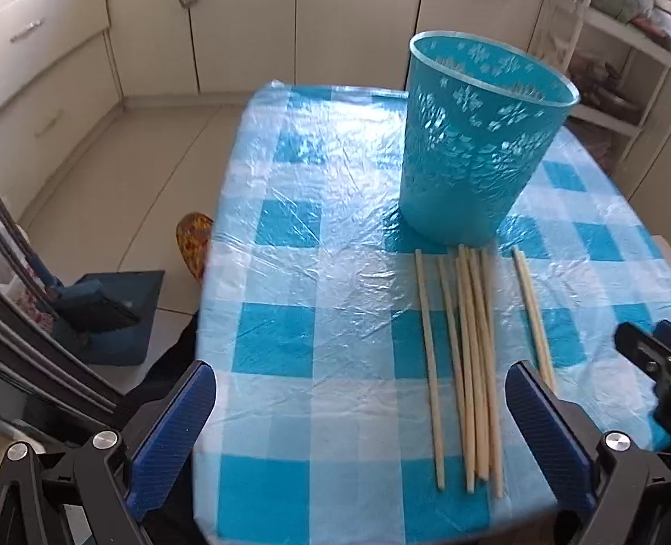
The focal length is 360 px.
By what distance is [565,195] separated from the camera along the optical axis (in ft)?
1.201

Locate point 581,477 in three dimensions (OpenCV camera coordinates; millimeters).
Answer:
(57, 49, 60)

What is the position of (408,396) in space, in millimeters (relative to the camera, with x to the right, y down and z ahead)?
(48, 83, 228)

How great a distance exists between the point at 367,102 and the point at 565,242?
0.308 metres

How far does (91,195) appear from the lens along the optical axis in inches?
37.13

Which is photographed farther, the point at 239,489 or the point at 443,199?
the point at 443,199

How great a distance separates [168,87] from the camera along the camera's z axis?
1.135 m

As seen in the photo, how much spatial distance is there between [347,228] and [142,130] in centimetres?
120.7

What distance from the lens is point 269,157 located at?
1.212 feet

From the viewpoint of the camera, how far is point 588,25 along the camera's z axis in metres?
0.690

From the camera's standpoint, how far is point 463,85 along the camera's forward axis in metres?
0.187

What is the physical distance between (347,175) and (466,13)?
0.875 meters

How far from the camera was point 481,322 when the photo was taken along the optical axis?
25.6 cm

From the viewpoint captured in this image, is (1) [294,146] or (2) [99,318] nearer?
(1) [294,146]

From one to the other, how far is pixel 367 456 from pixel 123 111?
5.142ft

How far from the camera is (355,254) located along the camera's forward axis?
30.1cm

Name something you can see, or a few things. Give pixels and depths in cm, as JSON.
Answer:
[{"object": "table", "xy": [303, 246], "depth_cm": 30.2}]

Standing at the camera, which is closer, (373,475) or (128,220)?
(373,475)
